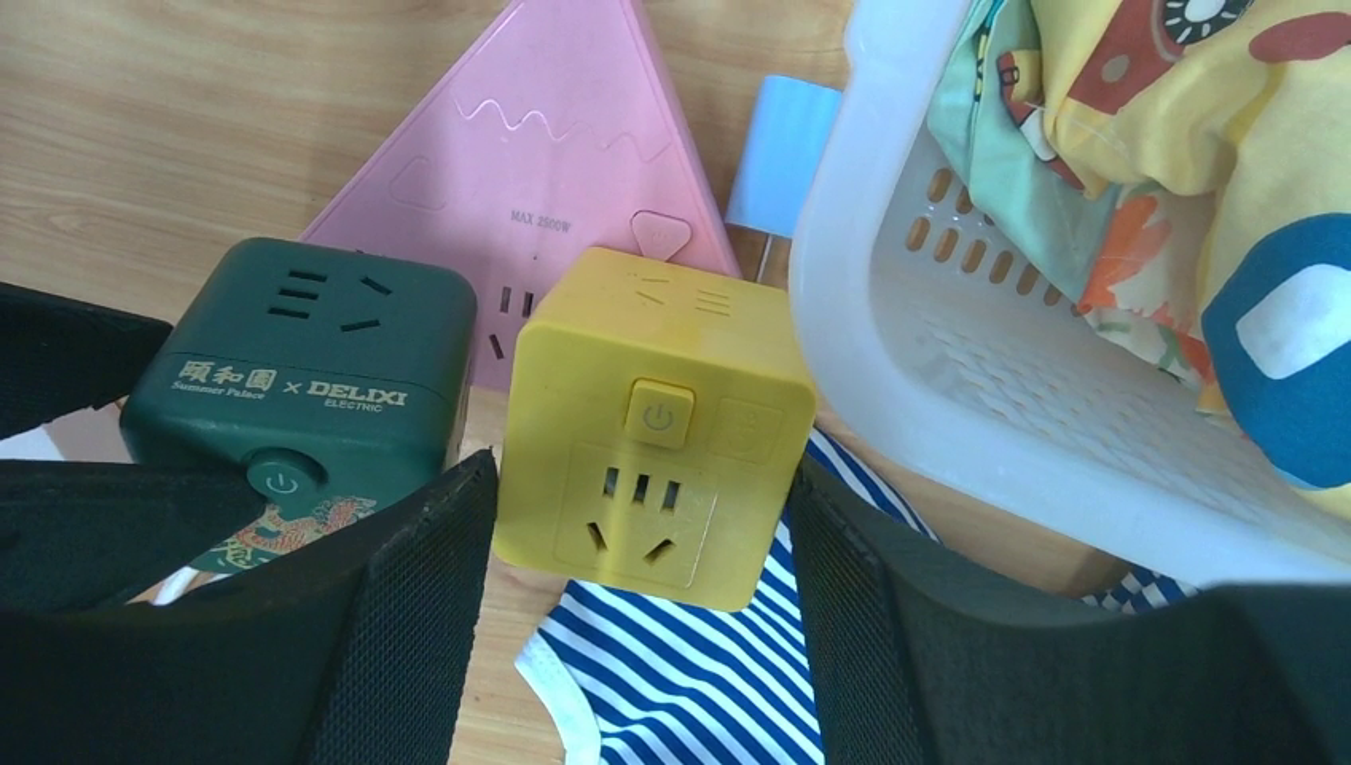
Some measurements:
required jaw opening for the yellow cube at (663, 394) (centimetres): 5.7
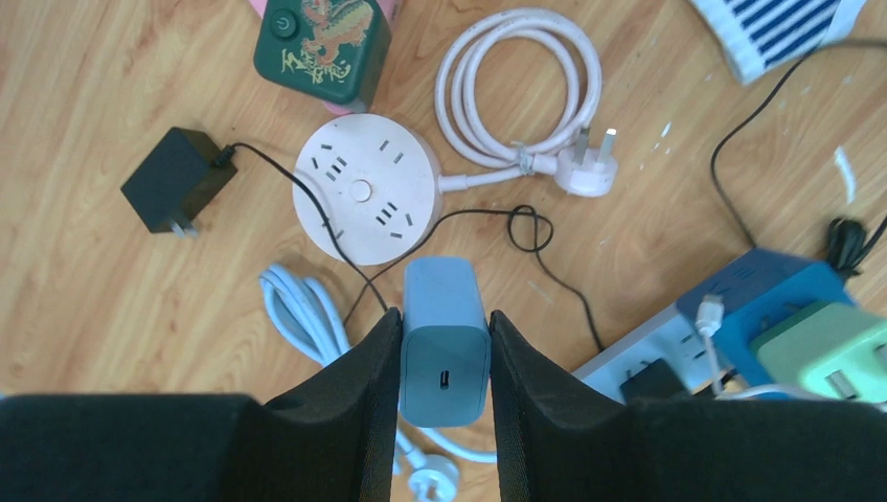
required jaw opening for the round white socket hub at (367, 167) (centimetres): 8.2
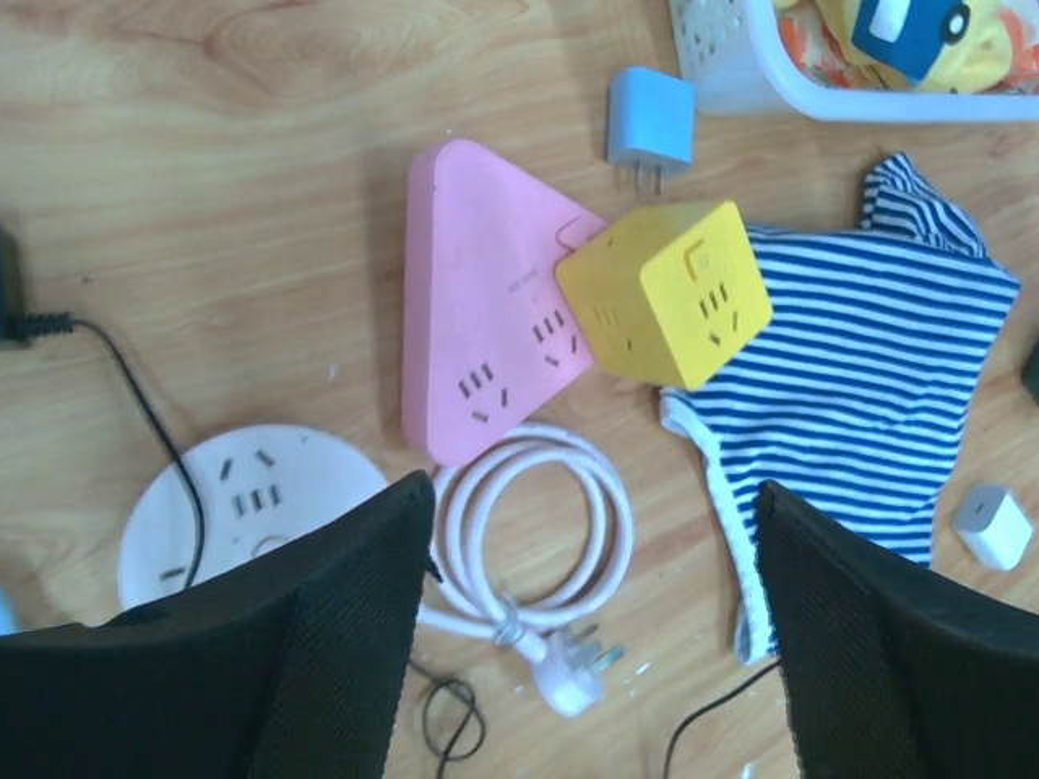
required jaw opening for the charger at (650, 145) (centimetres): 4.4
